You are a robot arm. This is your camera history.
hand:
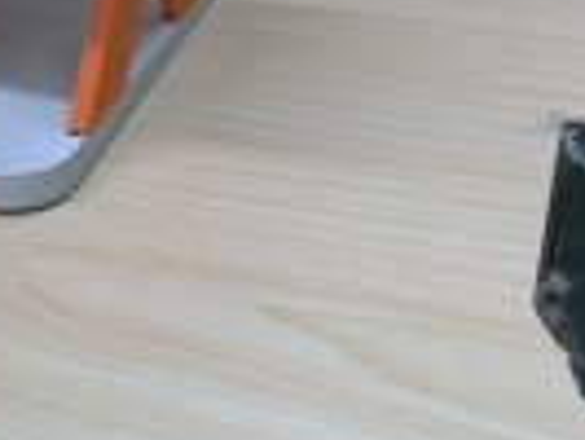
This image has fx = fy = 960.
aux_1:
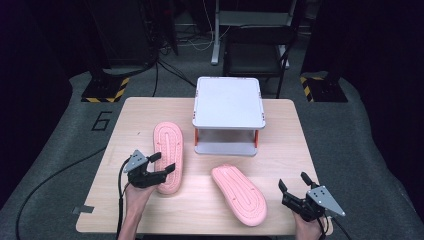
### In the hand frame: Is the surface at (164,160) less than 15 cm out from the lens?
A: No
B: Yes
A

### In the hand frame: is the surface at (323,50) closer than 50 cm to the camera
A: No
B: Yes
B

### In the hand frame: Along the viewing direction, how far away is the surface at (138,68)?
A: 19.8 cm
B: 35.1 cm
B

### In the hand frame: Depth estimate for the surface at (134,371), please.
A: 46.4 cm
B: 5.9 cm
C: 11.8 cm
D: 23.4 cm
D

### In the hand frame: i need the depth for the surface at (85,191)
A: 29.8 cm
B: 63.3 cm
A

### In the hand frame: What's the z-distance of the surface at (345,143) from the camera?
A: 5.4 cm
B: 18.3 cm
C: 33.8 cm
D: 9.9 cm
C

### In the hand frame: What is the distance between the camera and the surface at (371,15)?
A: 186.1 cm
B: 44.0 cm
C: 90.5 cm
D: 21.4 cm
B

